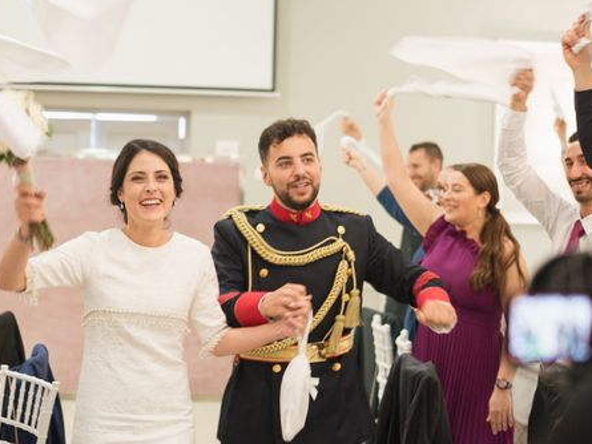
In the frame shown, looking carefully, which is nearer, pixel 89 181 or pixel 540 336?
pixel 540 336

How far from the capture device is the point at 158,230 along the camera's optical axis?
9.97ft

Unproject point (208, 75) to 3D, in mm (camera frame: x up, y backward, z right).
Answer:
(1211, -8090, -723)

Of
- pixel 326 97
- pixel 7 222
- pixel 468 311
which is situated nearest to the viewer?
pixel 468 311

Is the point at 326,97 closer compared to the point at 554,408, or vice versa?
the point at 554,408

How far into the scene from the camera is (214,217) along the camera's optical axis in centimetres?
718

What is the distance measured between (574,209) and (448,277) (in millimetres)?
705

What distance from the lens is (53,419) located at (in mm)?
3488

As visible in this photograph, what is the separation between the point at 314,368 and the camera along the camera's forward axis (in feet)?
10.3

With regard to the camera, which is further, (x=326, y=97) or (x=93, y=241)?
(x=326, y=97)

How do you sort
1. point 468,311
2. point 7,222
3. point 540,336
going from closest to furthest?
point 540,336
point 468,311
point 7,222

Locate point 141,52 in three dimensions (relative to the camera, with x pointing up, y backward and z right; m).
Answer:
(1.38, -7.95, -1.26)

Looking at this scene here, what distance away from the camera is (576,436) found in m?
0.58

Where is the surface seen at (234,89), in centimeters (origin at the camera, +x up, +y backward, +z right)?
(109, -813, -51)

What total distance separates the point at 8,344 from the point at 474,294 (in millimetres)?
1822

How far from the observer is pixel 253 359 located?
3130 mm

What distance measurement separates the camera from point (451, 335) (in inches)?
155

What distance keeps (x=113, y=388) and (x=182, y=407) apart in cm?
22

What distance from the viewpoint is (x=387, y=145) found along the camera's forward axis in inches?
177

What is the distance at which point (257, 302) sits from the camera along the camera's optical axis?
9.84 feet

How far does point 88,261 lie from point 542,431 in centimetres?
148

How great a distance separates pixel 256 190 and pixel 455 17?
2315mm

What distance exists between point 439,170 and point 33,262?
12.4 ft
